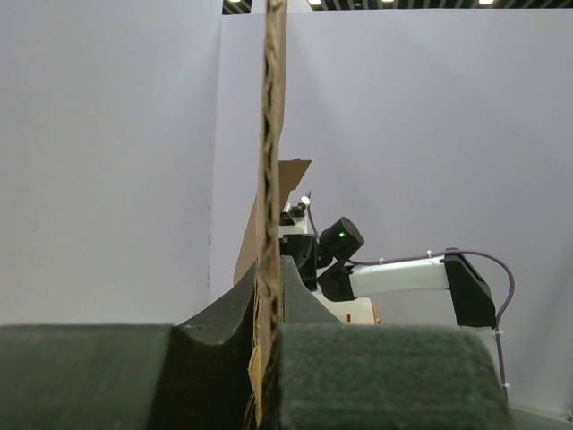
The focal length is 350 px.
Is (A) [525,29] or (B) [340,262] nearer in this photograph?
(B) [340,262]

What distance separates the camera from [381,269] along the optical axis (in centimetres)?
66.5

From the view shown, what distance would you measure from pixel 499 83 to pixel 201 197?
0.80 meters

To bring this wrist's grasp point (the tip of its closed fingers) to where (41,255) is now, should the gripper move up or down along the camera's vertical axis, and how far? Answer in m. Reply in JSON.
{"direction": "down", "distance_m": 0.041}

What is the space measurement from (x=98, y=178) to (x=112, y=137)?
0.282 feet

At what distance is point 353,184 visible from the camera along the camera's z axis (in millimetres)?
934

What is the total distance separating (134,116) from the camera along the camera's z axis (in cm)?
72.5

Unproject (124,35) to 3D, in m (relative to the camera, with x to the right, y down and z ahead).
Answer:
(-0.318, -0.353, 0.665)

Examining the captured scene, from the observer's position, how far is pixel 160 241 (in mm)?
875

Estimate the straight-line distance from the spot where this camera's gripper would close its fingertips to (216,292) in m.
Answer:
1.05

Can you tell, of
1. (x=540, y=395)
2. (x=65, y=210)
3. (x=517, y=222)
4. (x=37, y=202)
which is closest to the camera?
(x=37, y=202)

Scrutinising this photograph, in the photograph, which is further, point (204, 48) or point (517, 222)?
point (204, 48)

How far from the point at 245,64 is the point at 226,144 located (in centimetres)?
22.6

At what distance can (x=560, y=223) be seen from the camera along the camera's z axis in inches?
31.46

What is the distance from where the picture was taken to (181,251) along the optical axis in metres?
0.97

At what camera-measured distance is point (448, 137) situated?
32.93 inches

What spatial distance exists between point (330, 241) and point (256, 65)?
1.815 ft

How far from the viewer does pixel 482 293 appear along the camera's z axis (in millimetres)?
585

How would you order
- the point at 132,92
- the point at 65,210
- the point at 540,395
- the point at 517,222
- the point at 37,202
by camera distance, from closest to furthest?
the point at 37,202 < the point at 65,210 < the point at 132,92 < the point at 517,222 < the point at 540,395

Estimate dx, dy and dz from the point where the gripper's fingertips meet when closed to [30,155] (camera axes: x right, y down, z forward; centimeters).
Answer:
(-39.2, -11.8, 38.6)

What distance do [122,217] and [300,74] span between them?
0.56m

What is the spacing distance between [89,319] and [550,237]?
102.9 cm

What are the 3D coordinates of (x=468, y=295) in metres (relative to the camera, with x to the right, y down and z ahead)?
(0.304, 0.128, 0.593)

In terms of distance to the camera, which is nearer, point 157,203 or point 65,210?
point 65,210

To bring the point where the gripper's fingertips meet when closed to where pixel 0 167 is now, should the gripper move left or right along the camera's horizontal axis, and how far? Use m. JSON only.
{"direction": "left", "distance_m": 0.409}

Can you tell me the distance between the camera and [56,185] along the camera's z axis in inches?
22.97

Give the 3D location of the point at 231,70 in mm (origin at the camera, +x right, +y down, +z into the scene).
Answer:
(-163, -416, 973)
